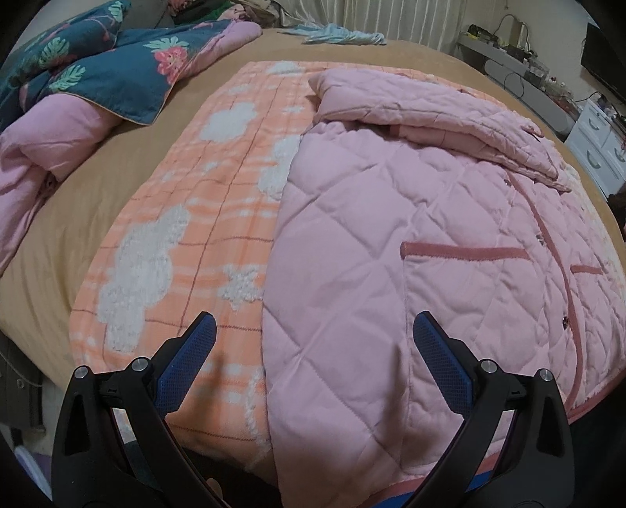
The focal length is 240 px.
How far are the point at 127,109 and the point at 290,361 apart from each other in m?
0.560

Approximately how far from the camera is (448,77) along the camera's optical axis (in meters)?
0.606

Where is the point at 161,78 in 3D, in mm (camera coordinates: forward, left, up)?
(364, 346, 389)

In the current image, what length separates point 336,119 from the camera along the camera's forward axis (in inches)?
10.22

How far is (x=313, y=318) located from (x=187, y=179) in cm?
22.5

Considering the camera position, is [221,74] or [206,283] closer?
[206,283]

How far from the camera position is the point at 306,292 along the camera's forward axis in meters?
0.140

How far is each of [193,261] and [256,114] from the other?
28.3 cm

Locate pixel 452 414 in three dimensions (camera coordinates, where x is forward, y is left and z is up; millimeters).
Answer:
(104, -87, -103)

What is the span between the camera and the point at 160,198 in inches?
9.08

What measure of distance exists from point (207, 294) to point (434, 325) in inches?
5.99

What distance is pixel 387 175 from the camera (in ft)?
0.678

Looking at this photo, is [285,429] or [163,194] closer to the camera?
[285,429]

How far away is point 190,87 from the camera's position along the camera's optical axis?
46.5 cm

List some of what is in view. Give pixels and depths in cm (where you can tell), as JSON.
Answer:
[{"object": "orange-and-white checked blanket", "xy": [187, 218], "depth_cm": 21.0}, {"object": "pink quilted coat", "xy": [391, 234], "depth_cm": 16.4}, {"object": "teal floral duvet", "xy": [117, 70]}]

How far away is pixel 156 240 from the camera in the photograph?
0.644ft

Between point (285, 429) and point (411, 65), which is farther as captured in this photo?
point (411, 65)

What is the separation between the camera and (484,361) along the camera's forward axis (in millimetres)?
64
